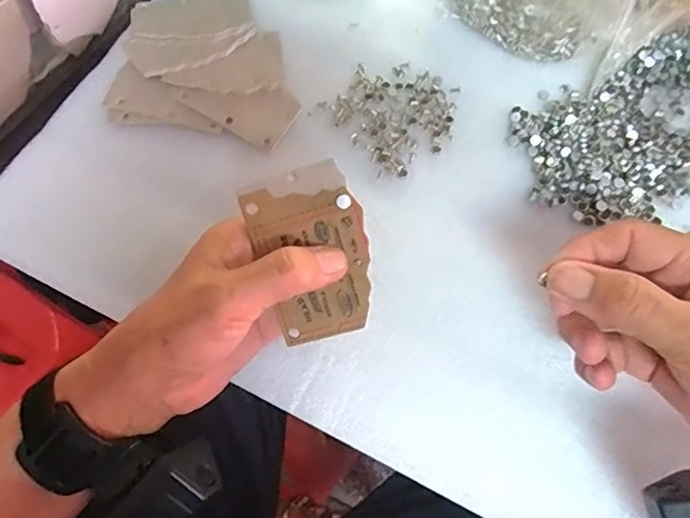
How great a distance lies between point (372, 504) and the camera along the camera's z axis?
0.501 m

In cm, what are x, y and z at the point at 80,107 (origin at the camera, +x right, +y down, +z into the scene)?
(-18.4, -10.6, 35.4)

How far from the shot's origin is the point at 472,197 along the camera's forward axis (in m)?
0.342

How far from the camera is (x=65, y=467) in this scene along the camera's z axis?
23.3cm

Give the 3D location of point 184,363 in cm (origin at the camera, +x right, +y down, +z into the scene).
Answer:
(-7.2, 4.6, 22.9)

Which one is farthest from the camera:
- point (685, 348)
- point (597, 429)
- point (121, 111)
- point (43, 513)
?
point (121, 111)

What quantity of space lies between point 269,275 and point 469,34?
26.6 cm

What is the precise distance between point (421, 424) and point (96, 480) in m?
0.170

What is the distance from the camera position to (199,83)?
0.356m

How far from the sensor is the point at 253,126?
0.353m

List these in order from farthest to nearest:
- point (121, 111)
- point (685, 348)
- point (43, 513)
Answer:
point (121, 111) > point (43, 513) > point (685, 348)

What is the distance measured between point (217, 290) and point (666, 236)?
0.195 m

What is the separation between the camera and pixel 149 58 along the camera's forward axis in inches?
14.19

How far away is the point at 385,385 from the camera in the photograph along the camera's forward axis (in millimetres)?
297

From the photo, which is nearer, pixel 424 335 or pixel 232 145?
pixel 424 335

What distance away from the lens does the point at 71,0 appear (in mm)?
339

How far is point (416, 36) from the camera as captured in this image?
0.388m

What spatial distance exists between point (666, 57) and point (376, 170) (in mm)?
221

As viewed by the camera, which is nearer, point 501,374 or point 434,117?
point 501,374

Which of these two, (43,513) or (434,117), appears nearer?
(43,513)

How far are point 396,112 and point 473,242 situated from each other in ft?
0.344

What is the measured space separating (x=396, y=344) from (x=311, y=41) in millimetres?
228

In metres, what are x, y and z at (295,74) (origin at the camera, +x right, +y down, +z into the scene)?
(-0.035, -0.130, 0.368)
